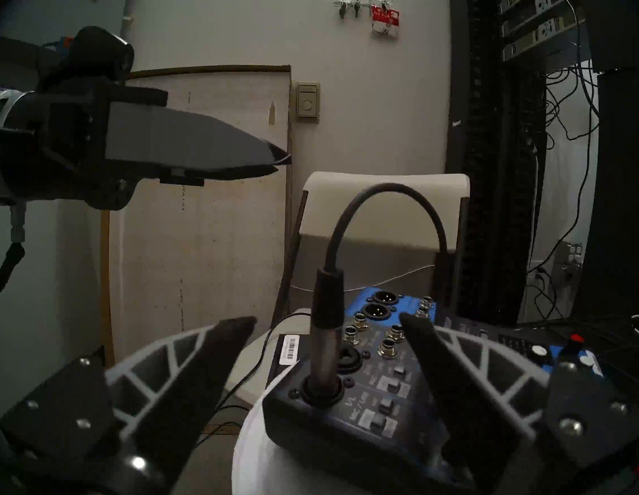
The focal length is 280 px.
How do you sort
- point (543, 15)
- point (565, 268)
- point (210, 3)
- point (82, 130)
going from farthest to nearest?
1. point (565, 268)
2. point (210, 3)
3. point (543, 15)
4. point (82, 130)

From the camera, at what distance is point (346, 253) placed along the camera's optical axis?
109.2cm

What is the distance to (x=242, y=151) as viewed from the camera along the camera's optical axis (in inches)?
5.18

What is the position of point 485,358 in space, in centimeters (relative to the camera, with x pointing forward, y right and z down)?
(7.6, 5.0, 3.4)

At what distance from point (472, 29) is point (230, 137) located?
3.549 feet

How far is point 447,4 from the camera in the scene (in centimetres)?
87.4

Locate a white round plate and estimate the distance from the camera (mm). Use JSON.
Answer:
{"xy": [281, 462], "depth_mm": 142}

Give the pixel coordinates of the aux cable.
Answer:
(389,187)

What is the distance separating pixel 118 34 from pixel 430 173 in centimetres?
127.8

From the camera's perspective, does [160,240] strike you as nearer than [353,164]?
Yes

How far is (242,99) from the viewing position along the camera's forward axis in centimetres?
85.8

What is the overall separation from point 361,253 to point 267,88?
684mm

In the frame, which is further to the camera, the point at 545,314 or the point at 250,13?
the point at 545,314

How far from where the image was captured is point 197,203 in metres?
0.869

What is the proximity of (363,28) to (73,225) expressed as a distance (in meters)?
1.308

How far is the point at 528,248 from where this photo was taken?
96.7cm

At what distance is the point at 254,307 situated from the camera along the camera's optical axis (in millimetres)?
892

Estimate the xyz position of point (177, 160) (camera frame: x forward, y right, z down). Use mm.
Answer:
(116, -63, -39)

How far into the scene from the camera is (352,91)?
3.120 feet
